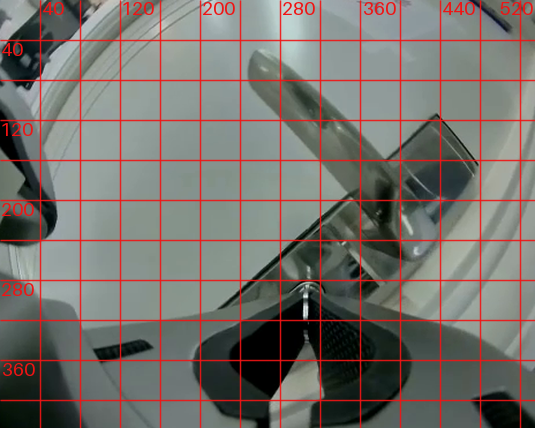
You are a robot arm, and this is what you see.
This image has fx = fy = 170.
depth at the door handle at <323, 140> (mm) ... 70
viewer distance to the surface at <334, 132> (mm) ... 66
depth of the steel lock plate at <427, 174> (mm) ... 103
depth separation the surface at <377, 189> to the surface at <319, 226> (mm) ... 63
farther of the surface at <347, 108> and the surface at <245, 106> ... surface at <245, 106>
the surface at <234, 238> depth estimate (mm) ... 145
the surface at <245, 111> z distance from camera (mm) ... 153
